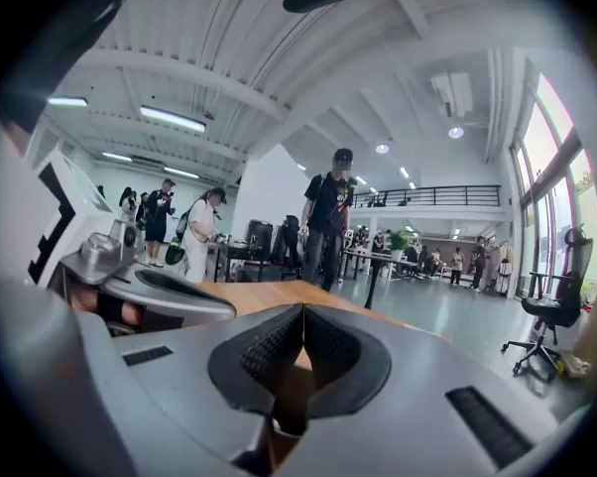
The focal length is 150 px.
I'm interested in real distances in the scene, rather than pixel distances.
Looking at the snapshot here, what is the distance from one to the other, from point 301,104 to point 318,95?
1.025ft

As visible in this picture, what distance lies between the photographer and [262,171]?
11.555 feet

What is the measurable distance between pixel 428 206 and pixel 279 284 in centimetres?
567.4

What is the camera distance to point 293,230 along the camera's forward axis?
2.22 metres

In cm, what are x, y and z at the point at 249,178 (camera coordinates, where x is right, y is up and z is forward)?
(-115.6, 138.1, 327.2)

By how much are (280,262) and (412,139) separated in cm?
660.5

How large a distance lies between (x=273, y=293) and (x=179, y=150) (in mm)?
5007

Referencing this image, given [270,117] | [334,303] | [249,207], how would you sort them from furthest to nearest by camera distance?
[249,207]
[270,117]
[334,303]

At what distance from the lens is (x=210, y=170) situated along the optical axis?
429.6cm

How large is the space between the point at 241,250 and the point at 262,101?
6.492 ft

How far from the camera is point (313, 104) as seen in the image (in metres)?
1.42

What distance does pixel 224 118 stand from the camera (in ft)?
6.80

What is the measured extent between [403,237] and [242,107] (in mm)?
2822

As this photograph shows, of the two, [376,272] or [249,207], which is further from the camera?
[249,207]

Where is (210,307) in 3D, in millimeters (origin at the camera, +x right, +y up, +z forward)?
(-68, -54, 103)

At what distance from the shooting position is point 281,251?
12.658ft

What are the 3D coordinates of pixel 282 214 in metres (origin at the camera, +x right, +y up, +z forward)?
(-0.458, 0.662, 4.120)

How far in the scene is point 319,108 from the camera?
1410mm

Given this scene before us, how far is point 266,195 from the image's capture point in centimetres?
371.8

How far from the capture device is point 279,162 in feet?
12.64

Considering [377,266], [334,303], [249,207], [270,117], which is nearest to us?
[334,303]

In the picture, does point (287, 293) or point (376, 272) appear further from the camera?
point (376, 272)

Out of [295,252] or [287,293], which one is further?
[295,252]
